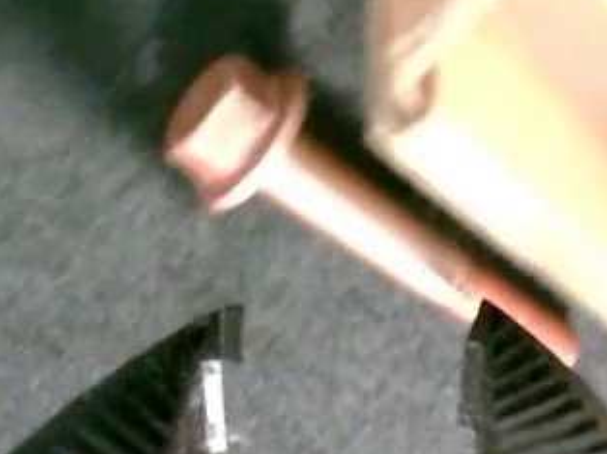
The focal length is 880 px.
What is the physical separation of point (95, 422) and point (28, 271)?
5.0cm

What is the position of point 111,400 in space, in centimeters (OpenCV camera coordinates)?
(-2.4, 2.2, 11.0)

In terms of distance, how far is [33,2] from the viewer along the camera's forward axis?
0.121 meters

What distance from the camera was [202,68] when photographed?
12.6cm

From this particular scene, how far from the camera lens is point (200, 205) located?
13.8 centimetres

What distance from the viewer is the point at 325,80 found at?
0.125m

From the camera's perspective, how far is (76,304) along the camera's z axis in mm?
150

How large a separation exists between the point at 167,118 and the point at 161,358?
0.116 feet

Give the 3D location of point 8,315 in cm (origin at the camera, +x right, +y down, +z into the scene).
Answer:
(-5.1, 1.5, 15.4)

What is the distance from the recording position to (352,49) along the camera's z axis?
0.122 m

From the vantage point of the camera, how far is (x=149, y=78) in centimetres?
12.6

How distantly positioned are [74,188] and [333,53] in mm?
46

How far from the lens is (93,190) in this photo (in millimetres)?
137

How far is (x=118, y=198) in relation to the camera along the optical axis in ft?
0.451

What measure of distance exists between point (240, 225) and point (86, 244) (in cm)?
2.6

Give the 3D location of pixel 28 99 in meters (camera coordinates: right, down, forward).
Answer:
(-0.040, -0.019, 0.129)
